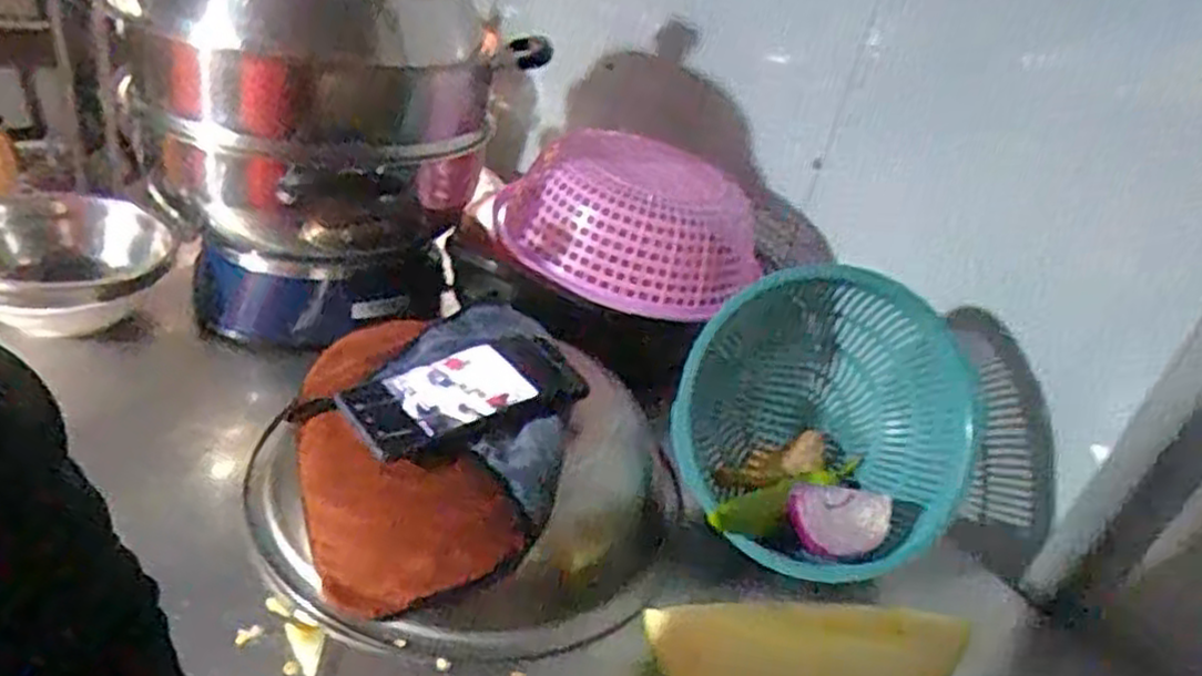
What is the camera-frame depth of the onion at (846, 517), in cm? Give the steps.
Edges: (787, 515), (892, 515)
Real size parallel to the image plane ≈ 8.9 cm
Size in pixels = 892 − 787 = 105 px
Focal length ≈ 830 px
Depth = focal length × real size ÷ size in pixels = 830 × 8.9 ÷ 105 = 70.4 cm
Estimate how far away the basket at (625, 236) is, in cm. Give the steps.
Edges: (529, 168), (756, 281)
Real size parallel to the image plane ≈ 27.6 cm
Size in pixels = √((756 − 529)² + (281 − 168)²) = 254 px
Depth = focal length × real size ÷ size in pixels = 830 × 27.6 ÷ 254 = 90.2 cm
